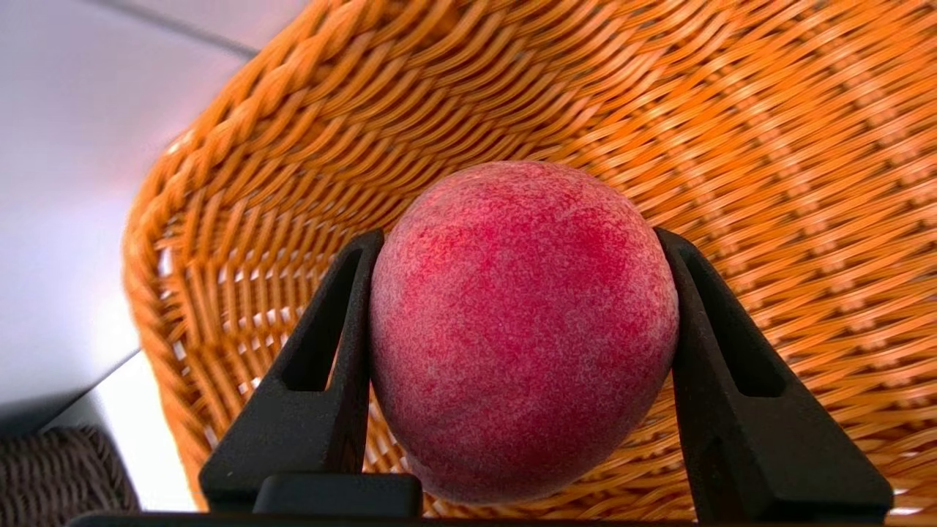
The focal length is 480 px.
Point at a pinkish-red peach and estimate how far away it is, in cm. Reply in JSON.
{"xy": [525, 293], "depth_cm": 8.1}
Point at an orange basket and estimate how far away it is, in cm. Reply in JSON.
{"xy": [747, 110], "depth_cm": 13.6}
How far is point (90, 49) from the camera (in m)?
0.102
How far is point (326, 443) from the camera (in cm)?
7.0
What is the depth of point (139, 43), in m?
0.106
